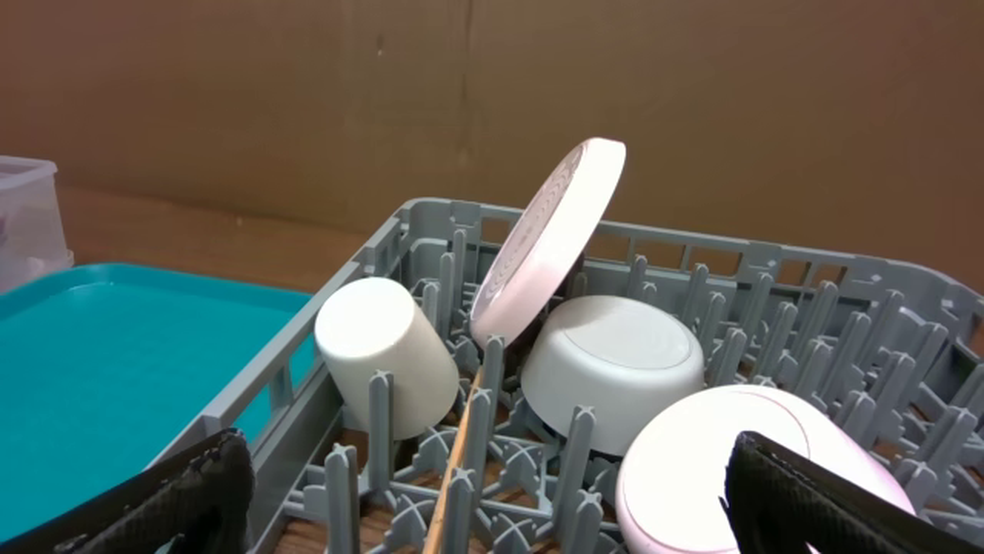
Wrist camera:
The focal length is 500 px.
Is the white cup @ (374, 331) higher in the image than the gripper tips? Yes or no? yes
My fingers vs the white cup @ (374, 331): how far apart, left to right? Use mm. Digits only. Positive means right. -61
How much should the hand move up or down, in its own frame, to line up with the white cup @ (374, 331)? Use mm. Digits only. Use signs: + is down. 67
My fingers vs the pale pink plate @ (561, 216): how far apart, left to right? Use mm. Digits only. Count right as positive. 42
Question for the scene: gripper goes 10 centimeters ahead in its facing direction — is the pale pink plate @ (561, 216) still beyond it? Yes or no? yes
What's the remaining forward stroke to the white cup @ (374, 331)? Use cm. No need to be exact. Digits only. 16
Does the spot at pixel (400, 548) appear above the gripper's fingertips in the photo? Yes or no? no
